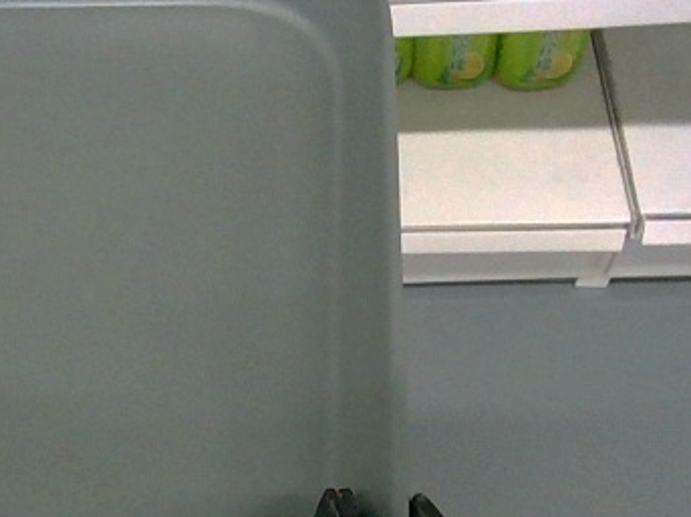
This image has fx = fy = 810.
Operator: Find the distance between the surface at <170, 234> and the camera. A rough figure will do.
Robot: about 5 in
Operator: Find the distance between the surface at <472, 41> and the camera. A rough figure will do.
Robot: about 37 in
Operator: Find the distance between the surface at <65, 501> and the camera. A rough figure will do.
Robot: about 4 in
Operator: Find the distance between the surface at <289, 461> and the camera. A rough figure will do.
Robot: about 4 in
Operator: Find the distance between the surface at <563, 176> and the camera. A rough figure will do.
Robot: about 37 in
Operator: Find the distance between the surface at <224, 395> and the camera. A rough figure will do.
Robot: about 4 in
